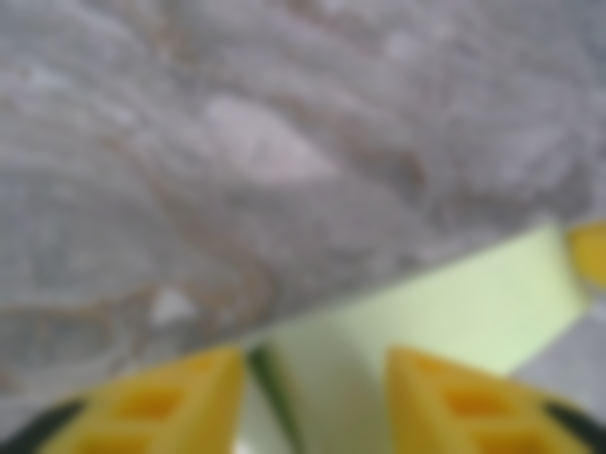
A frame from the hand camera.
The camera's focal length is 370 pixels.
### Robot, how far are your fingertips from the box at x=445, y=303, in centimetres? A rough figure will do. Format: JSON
{"answer_cm": 5}

